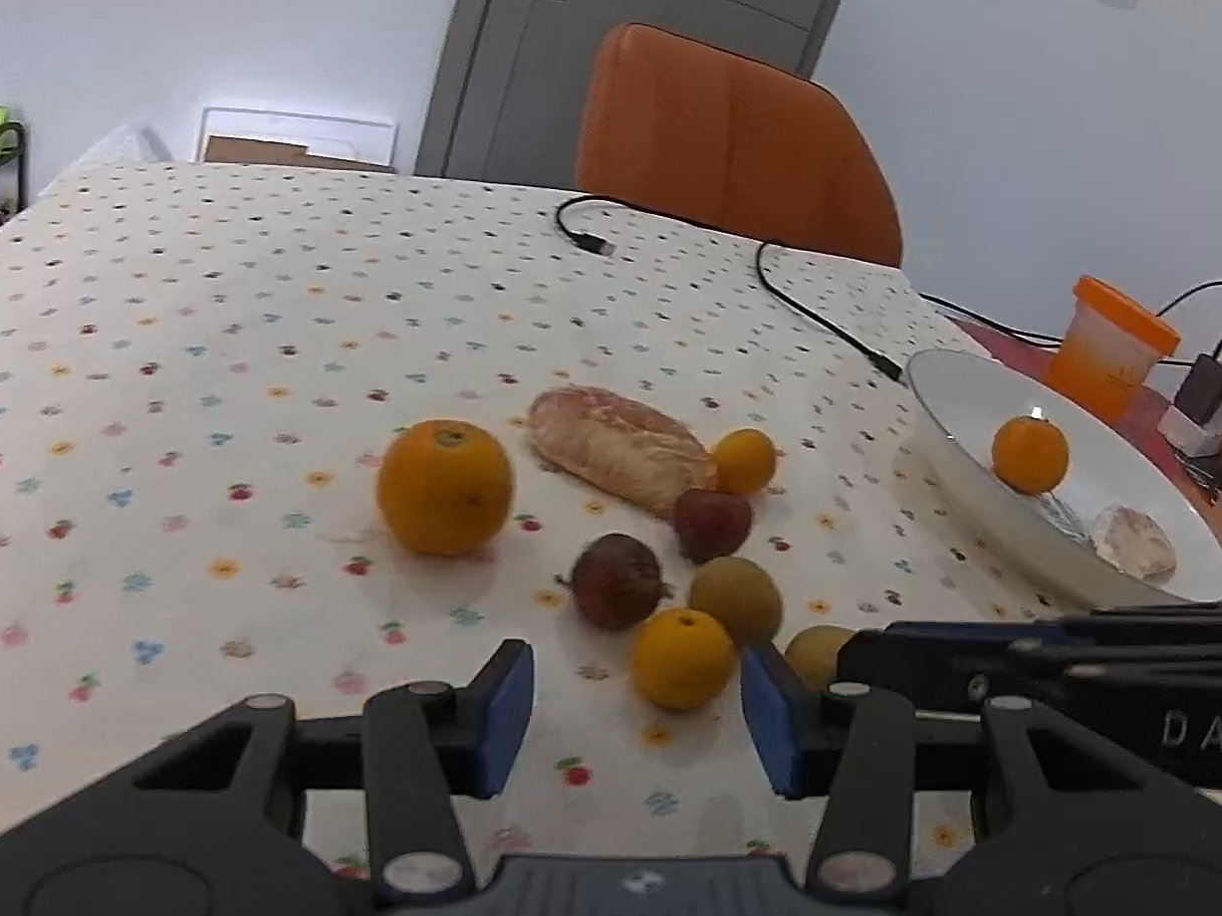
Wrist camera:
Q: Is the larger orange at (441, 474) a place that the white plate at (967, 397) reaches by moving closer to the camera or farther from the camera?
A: closer
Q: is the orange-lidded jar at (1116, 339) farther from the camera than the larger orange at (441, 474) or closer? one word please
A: farther
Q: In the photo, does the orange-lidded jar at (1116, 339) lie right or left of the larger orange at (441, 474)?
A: right
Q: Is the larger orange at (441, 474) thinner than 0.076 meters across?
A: yes
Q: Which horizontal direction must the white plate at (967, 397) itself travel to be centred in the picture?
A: left
